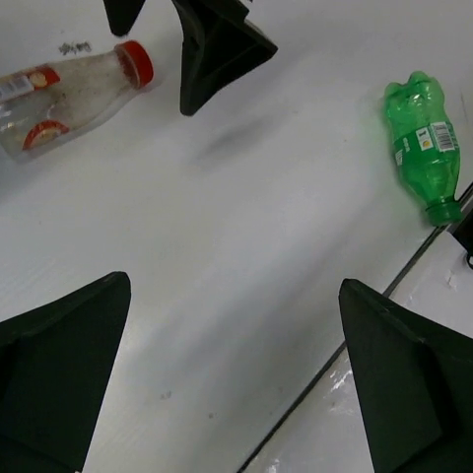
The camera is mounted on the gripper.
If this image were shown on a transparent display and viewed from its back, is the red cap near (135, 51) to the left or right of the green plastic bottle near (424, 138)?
right
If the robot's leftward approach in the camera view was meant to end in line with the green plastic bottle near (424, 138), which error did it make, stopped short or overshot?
overshot
